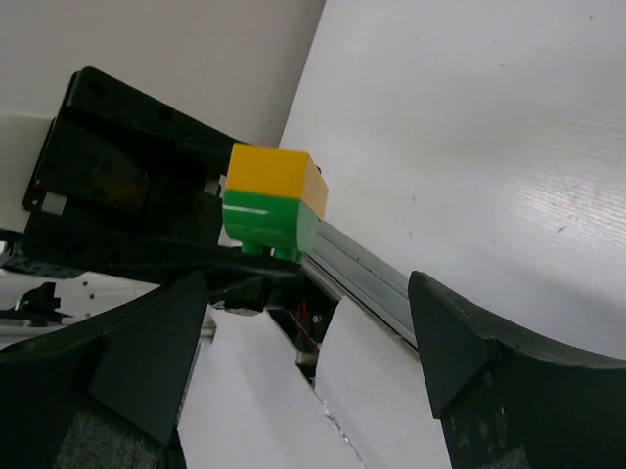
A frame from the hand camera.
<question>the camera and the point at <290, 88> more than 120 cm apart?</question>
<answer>No.</answer>
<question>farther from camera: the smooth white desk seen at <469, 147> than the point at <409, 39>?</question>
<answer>No.</answer>
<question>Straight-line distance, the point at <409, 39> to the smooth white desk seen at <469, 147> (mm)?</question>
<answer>198 mm.</answer>
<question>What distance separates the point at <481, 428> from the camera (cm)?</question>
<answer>8.2 cm.</answer>
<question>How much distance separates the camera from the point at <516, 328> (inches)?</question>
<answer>3.5 in.</answer>
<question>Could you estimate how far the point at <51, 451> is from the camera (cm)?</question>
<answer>6.8 cm.</answer>
